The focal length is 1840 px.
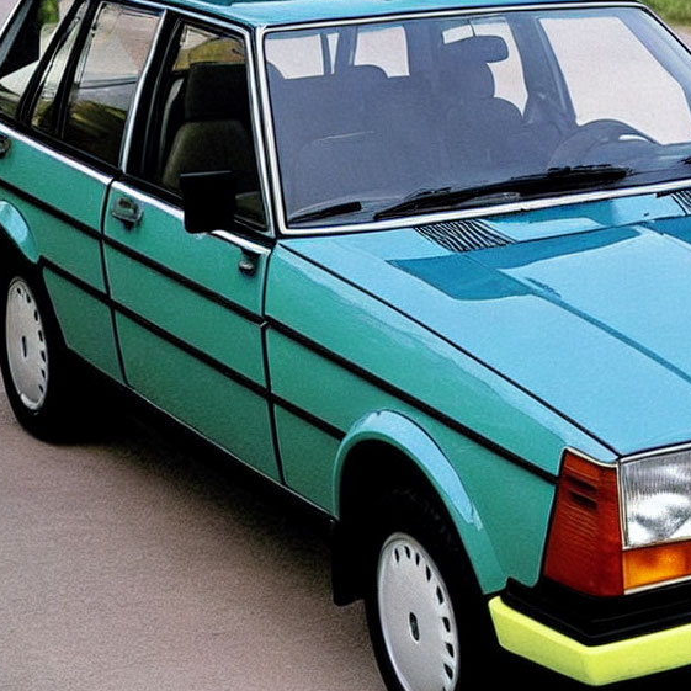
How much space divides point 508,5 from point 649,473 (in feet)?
7.02

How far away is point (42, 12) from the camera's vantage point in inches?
272

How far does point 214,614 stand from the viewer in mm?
5386

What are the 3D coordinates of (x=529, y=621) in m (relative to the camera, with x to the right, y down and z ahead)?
(0.40, 0.59, 3.96)

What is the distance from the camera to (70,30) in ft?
21.6

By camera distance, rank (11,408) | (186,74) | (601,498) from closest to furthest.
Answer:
(601,498) → (186,74) → (11,408)

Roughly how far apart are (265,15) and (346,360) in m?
1.31

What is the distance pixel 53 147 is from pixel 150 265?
104 centimetres

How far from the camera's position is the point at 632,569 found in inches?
152

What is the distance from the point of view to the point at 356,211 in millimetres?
5012

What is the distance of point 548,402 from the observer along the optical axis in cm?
398

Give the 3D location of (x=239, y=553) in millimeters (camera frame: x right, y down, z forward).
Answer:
(-336, 660, 5846)

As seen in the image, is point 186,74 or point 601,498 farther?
point 186,74

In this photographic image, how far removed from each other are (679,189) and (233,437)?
4.80 feet

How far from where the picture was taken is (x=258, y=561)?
228 inches

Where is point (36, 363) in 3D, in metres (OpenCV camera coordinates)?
(-1.15, 0.07, 6.85)

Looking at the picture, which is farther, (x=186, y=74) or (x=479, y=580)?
(x=186, y=74)

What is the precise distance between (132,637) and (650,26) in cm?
248

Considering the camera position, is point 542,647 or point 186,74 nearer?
point 542,647

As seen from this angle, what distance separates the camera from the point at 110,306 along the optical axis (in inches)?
237

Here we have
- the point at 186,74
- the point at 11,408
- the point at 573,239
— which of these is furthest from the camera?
the point at 11,408

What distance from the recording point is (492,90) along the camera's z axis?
534cm

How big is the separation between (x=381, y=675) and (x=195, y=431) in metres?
1.14
